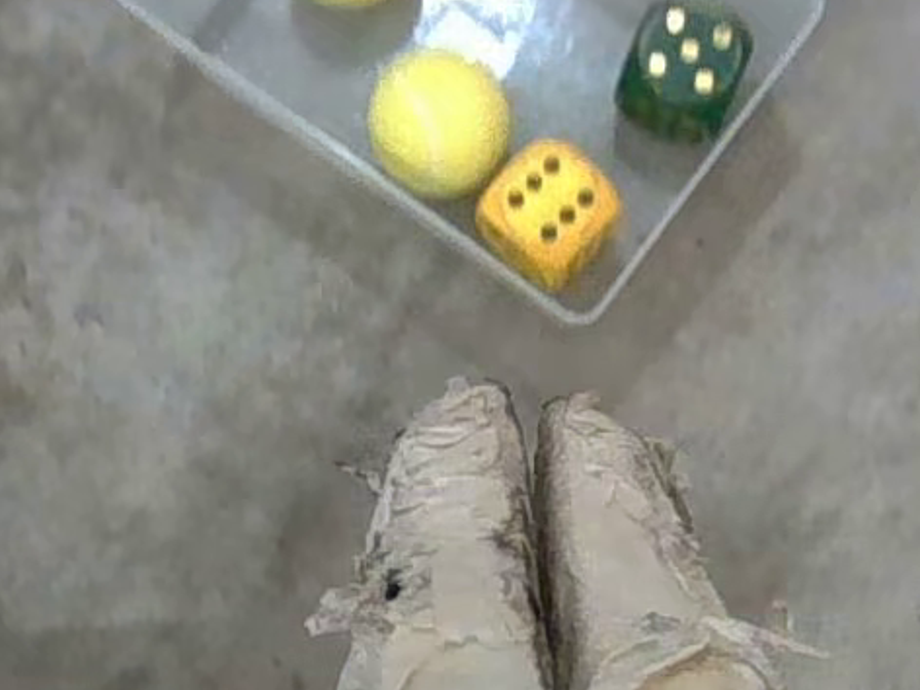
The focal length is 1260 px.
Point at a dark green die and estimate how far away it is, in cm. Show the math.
Position in the image: (687, 63)
Opposite edges: (658, 134), (711, 0)
Size in pixels = sqrt((711 - 658)^2 + (134 - 0)^2) = 144 px
Real size: about 6.0 cm
Distance from the camera = focal length * real size / size in pixels = 1260 * 6.0 / 144 = 52.5 cm
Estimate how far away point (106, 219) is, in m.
0.623
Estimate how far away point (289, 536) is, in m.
0.608
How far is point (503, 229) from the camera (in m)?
0.555
